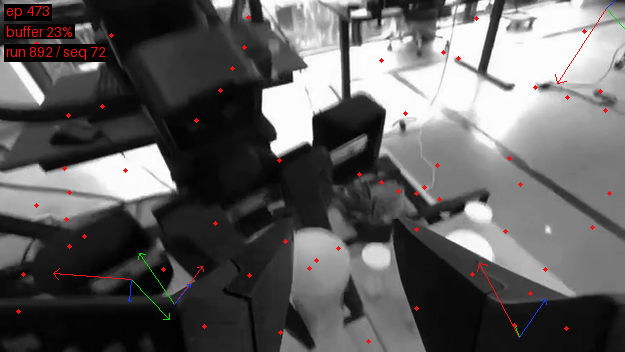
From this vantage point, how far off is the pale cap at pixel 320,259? about 4.5 inches
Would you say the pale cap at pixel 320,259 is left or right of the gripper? left
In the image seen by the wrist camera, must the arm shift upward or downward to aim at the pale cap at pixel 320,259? down
